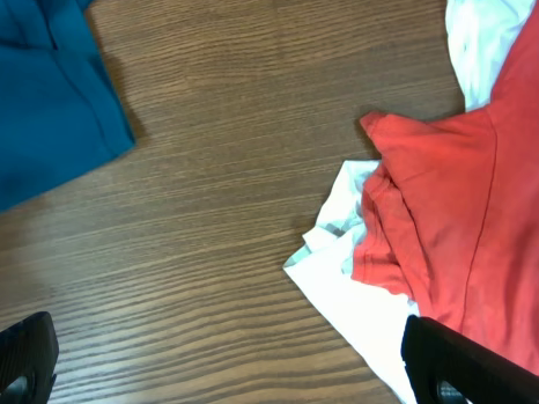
How far past the fingertips, in the pointing direction, is the red cloth located at (484, 171)? Measure in centimetres. Just the number. 18.7
Relative to the gripper, is the red cloth located at (484, 171) on the left? No.
